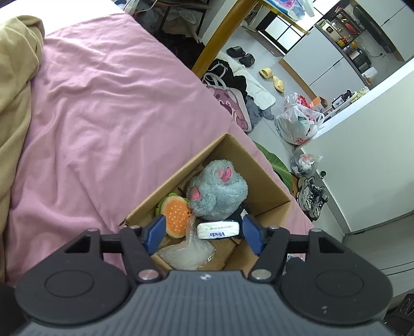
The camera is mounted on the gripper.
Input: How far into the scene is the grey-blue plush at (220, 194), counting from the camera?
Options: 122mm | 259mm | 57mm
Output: 259mm
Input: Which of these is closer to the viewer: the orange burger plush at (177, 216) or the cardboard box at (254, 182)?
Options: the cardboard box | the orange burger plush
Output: the orange burger plush
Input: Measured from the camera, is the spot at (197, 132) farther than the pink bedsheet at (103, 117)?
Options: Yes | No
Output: Yes
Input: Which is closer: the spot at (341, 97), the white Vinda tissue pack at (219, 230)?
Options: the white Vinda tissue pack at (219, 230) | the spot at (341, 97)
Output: the white Vinda tissue pack at (219, 230)
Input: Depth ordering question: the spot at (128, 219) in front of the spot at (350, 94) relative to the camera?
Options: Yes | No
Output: Yes
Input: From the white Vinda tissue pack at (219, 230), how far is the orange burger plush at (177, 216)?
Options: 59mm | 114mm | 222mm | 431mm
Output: 59mm
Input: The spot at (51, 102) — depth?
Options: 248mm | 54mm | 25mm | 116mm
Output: 248mm
